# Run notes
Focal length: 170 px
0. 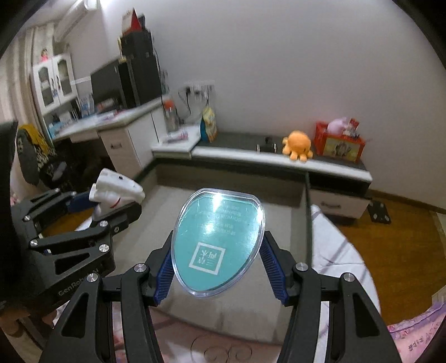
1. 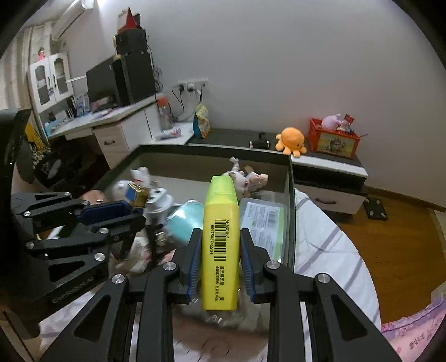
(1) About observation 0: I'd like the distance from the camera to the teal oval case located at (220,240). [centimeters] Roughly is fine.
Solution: 9 cm
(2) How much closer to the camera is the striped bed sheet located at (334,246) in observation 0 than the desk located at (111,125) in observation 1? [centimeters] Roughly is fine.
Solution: 63 cm
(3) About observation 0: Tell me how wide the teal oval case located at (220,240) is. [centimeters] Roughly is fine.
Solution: 5 cm
